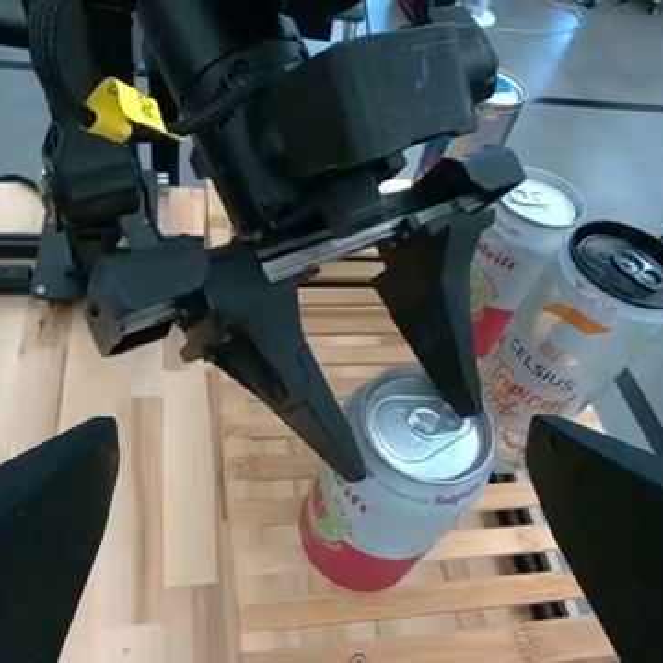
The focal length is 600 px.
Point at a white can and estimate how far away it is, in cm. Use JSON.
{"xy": [612, 291], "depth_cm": 25.1}
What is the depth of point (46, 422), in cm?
53.6
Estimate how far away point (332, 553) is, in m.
0.284
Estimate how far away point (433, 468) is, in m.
0.225
